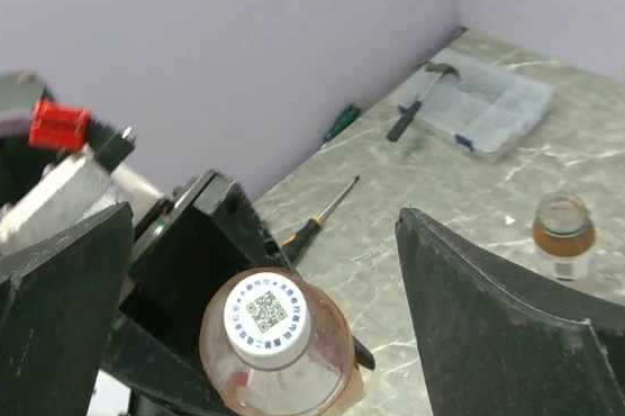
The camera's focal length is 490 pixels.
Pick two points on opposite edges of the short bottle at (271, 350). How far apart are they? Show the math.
True span: about 6.2 cm
Edge pixels: (204, 366), (349, 333)
Span in the image = sqrt((349 - 204)^2 + (366 - 333)^2) = 149 px
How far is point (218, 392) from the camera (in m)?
0.200
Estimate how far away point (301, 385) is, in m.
0.187
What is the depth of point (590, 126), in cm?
66.0
